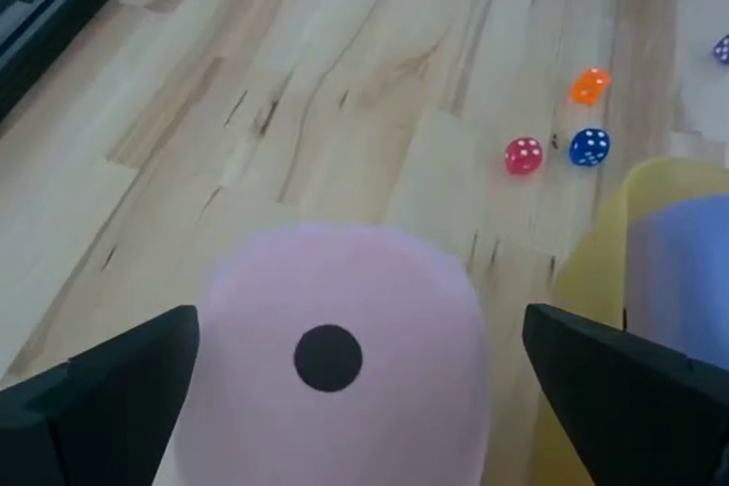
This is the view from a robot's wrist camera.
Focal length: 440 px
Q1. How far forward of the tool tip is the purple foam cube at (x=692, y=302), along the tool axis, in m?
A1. 0.007 m

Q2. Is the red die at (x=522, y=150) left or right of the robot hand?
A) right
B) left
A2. A

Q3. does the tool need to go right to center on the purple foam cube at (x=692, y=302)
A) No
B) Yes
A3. B

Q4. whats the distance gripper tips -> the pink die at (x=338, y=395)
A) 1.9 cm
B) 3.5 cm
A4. A

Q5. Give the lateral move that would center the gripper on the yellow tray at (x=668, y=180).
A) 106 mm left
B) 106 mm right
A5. B

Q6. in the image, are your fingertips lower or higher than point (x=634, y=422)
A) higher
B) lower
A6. A

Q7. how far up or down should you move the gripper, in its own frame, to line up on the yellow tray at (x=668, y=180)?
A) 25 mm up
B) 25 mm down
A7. A

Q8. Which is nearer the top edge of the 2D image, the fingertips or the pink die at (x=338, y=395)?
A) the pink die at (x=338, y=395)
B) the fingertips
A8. B

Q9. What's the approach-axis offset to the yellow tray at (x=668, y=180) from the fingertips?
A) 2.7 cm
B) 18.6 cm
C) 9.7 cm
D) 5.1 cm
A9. D

